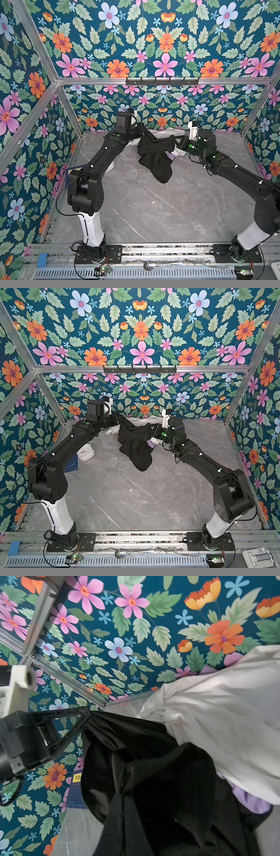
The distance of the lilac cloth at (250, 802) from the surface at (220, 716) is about 11.8 cm.
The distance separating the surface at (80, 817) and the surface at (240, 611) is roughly 67.6 cm.
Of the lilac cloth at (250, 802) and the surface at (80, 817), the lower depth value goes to the lilac cloth at (250, 802).
